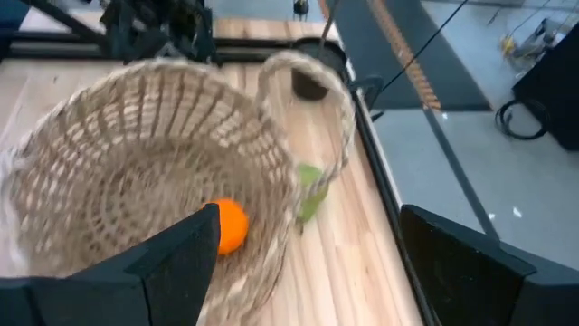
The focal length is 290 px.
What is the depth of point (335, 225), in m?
0.509
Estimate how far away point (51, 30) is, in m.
0.637
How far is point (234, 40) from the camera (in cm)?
71.0
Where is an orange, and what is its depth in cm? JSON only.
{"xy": [233, 220], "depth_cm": 41.6}
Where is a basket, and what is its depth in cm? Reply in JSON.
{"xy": [159, 141], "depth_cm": 50.6}
